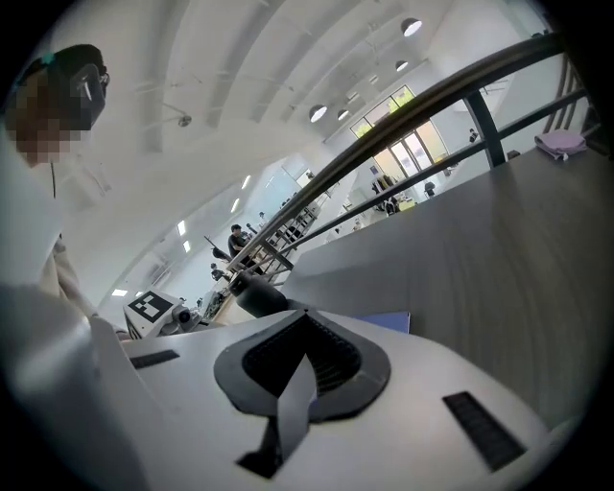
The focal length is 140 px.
Q1. I'd like the distance from the camera to the notebook @ 389,321.
A1. around 0.7 feet

Q2. Based on this photo, what's the distance between the spot at 368,306 and the notebook @ 389,321?
A2. around 0.2 feet

Q3. From this vantage point, how far off is the spot at 216,179?
A3. around 8.3 feet

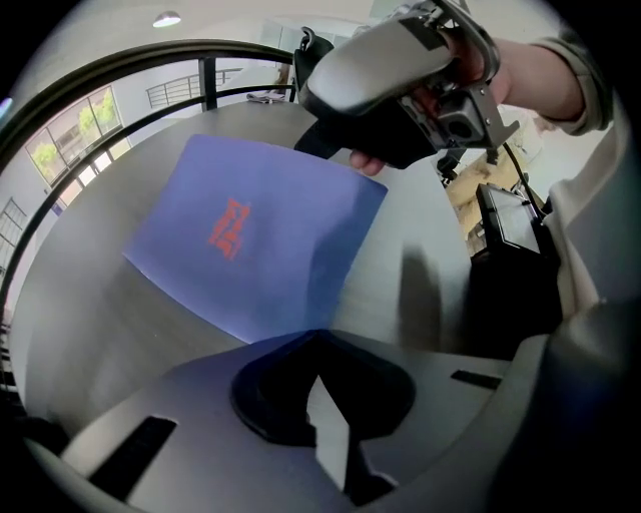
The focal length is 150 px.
Q4. I'd like the distance from the camera to the spot at 386,208.
A4. around 0.7 feet

Q5. Based on this photo, what's the distance between the spot at 386,208 and the spot at 445,333?
A5. around 0.6 feet

Q6. From this vantage point, how far off is the spot at 407,183?
A6. around 0.9 feet

